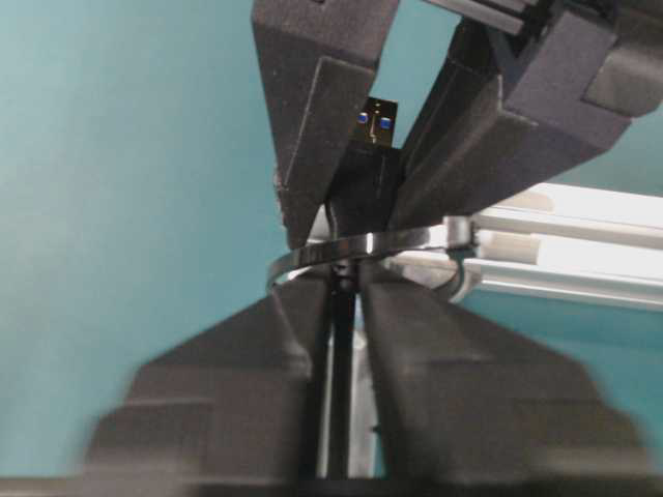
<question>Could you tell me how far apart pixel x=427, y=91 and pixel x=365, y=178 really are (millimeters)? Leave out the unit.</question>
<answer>108</answer>
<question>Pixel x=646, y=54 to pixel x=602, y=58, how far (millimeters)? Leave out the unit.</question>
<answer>6</answer>
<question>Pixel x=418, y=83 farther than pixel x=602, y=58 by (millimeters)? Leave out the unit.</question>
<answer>149</answer>
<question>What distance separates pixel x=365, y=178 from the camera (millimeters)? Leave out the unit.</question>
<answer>147</answer>
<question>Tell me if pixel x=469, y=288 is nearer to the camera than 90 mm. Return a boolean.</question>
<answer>False</answer>
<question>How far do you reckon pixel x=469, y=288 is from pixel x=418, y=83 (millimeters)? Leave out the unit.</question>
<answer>87</answer>
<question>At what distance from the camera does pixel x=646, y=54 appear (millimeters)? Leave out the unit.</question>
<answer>93</answer>
